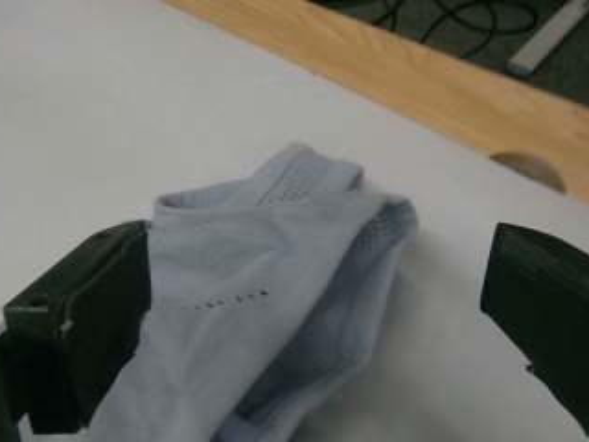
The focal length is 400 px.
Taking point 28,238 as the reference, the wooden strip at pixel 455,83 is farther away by 8 cm.
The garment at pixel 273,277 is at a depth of 16 cm.
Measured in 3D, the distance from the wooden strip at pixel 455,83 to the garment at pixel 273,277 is 23 cm.
